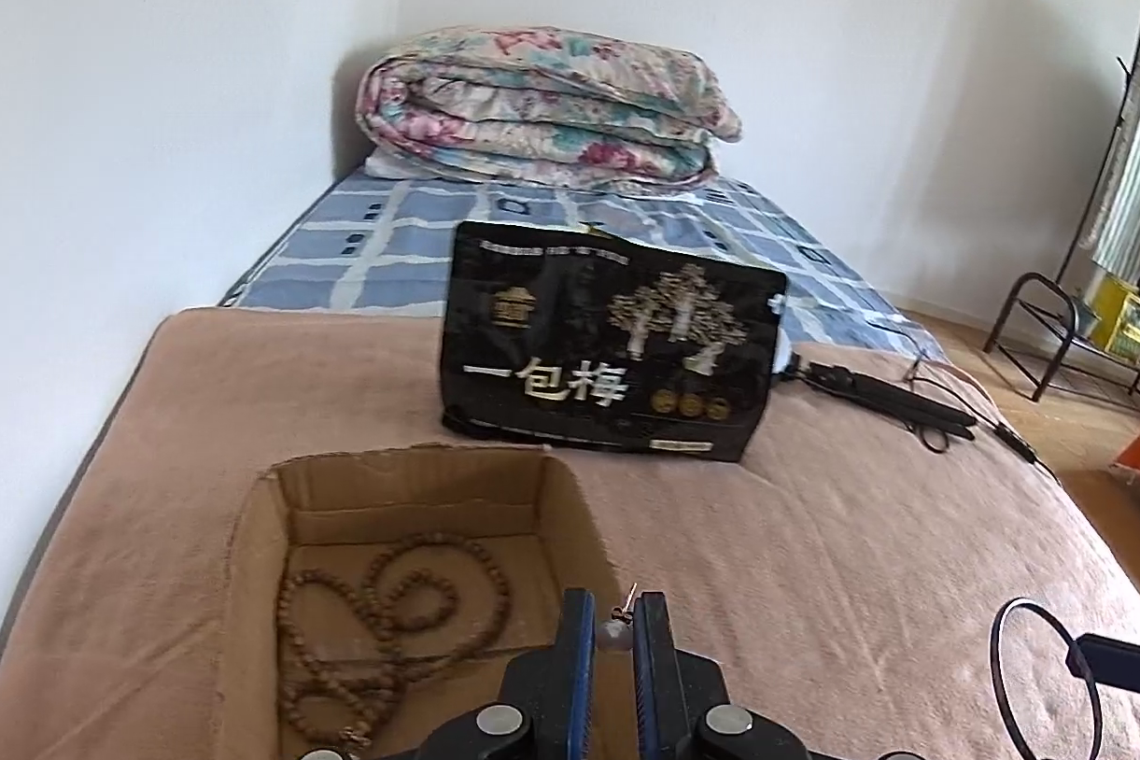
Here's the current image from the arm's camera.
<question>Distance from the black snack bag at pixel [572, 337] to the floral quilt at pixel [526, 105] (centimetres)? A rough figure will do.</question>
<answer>80cm</answer>
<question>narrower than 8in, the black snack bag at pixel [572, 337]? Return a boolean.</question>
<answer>true</answer>
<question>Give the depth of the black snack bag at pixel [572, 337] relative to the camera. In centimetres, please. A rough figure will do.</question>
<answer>38cm</answer>
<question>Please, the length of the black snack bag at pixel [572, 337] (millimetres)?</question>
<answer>231mm</answer>
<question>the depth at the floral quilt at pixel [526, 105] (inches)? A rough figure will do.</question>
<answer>36in</answer>
